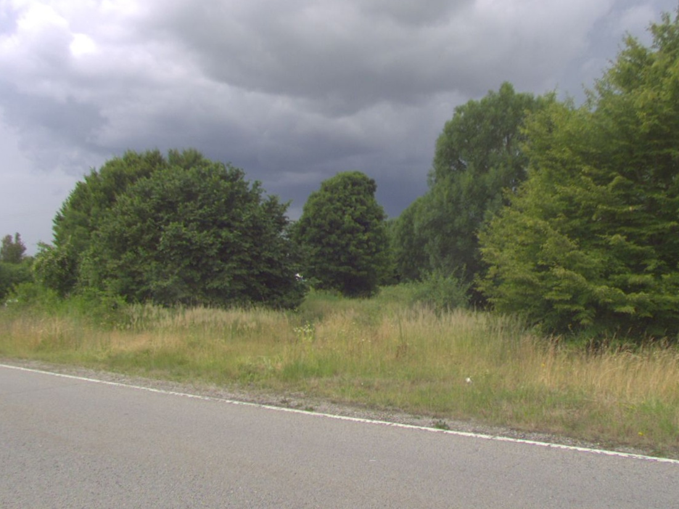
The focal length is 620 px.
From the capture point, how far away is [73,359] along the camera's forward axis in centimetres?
1417

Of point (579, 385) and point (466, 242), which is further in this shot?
point (466, 242)

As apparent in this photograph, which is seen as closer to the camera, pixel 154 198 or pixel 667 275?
pixel 667 275

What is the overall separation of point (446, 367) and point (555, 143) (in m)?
6.05

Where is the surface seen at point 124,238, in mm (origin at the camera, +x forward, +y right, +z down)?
(23008, -7930, -586)

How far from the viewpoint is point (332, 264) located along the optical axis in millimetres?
48113

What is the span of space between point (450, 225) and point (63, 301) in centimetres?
1889

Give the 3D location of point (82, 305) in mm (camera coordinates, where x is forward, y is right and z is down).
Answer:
(23732, -9825, 1905)

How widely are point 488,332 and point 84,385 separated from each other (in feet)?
27.8

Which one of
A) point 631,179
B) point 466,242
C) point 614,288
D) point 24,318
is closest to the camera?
point 614,288

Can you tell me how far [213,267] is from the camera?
2312 centimetres

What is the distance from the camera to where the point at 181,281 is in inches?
907

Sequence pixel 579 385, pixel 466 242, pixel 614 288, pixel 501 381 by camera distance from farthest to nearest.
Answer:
1. pixel 466 242
2. pixel 614 288
3. pixel 501 381
4. pixel 579 385

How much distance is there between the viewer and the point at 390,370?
35.5 ft

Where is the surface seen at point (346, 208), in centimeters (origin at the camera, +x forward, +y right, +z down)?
(4866, 60, -352)

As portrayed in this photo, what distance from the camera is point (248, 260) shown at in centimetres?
2370

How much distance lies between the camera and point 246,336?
58.6 ft

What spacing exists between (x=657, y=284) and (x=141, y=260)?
59.7 ft

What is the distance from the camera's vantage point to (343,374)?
9956 millimetres

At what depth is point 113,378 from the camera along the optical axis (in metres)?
11.1

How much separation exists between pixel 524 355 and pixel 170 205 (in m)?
17.1

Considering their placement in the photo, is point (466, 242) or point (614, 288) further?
point (466, 242)

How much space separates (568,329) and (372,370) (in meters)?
4.85
